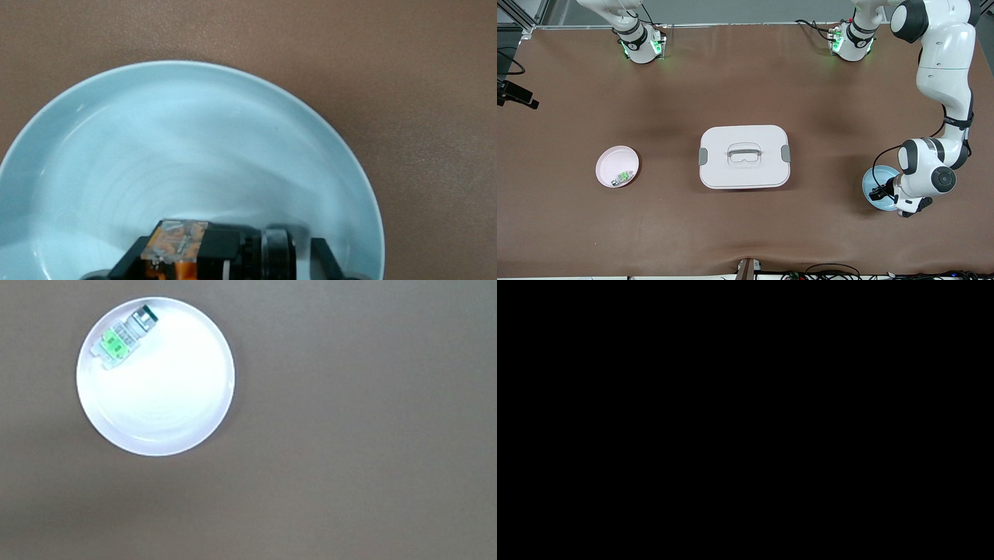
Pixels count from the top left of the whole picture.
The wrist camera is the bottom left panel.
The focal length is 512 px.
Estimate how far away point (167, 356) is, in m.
0.605
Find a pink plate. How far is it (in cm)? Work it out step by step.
Position in the image: (175, 393)
Edge pixels: (75, 376), (235, 376)
Size in the image = 235 - 75 = 160 px
Physical size ≈ 18.8 cm
Depth = focal length × physical size / size in the image = 512 × 18.8 / 160 = 60.2 cm
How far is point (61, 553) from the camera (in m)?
0.654
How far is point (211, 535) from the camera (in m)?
0.644
